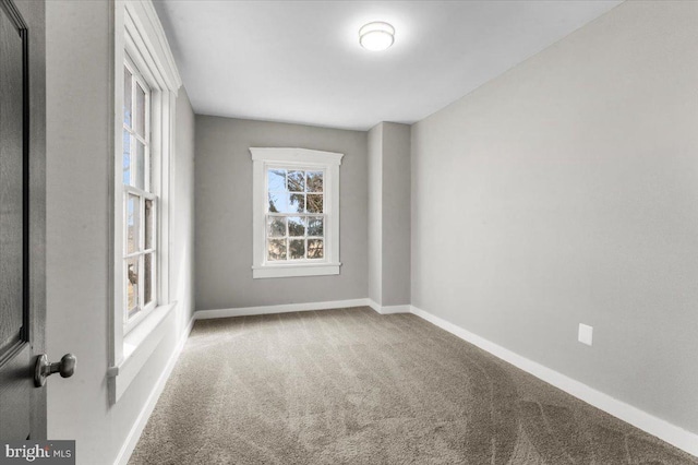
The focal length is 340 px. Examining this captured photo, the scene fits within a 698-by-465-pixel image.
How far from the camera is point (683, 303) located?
6.00 feet

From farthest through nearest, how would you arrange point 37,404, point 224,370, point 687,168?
point 224,370, point 687,168, point 37,404

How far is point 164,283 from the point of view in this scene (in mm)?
2625

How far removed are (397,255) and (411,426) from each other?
2.71 meters

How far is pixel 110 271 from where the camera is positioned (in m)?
1.49

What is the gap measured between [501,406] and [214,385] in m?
1.98

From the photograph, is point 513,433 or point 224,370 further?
point 224,370

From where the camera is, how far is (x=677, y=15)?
185 centimetres

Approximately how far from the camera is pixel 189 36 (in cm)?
248

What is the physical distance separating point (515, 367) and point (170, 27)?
12.1 ft

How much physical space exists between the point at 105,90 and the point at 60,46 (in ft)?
0.91

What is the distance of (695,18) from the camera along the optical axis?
178 centimetres

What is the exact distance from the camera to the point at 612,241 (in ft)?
7.11

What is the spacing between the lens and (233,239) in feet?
14.3

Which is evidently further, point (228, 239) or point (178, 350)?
point (228, 239)

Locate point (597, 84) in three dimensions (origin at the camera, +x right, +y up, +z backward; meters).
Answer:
(1.65, 0.98, -2.26)

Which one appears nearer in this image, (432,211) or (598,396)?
(598,396)

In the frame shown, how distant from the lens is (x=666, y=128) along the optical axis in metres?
1.90

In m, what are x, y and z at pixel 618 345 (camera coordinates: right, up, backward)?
(1.69, -0.71, -2.12)

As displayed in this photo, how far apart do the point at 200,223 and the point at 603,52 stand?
4.16 m

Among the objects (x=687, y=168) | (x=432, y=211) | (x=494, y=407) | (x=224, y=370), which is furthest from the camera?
(x=432, y=211)

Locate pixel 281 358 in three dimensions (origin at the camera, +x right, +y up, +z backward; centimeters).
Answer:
(-59, -110, -298)

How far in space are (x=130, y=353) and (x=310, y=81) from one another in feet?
8.76
